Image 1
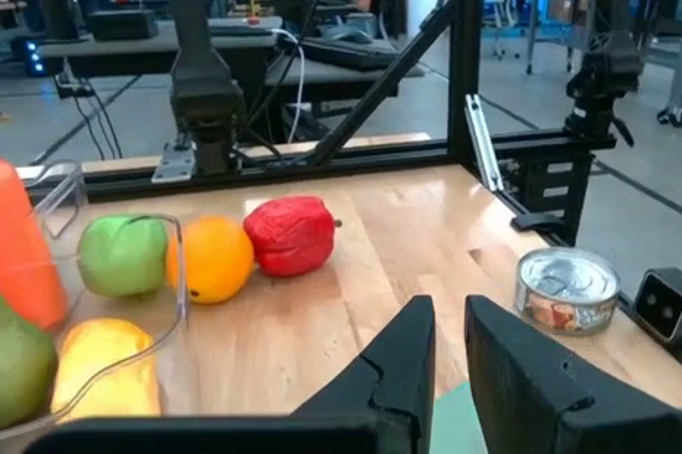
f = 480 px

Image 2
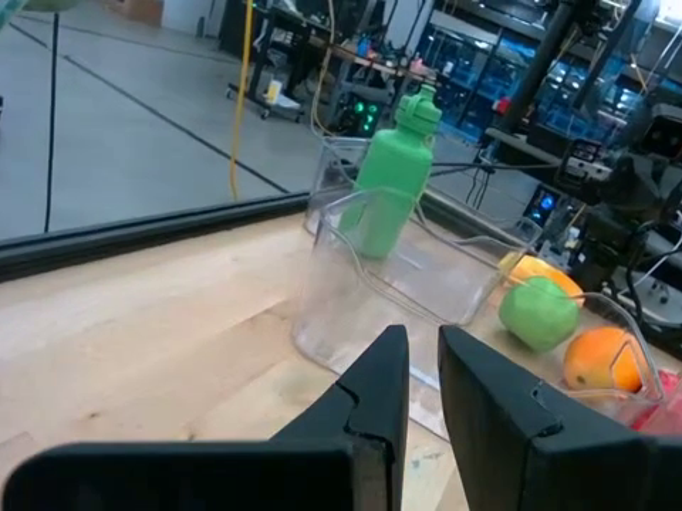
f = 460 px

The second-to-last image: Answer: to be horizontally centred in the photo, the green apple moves right.
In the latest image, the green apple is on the right.
